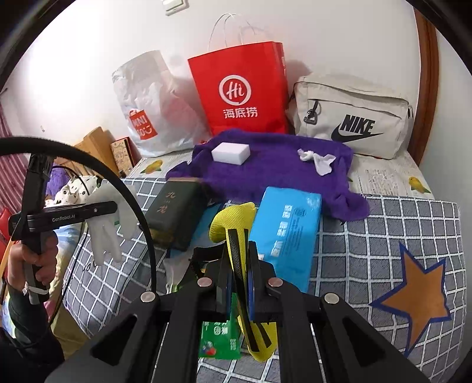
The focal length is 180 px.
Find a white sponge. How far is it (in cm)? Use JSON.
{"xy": [230, 153], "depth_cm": 41.6}
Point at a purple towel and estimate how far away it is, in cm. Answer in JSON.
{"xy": [277, 171], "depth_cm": 38.6}
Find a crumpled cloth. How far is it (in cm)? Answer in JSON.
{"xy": [316, 161], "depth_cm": 36.3}
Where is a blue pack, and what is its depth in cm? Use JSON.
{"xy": [283, 233], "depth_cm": 22.0}
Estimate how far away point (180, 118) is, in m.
0.464
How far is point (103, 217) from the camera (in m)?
0.210
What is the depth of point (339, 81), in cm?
33.3
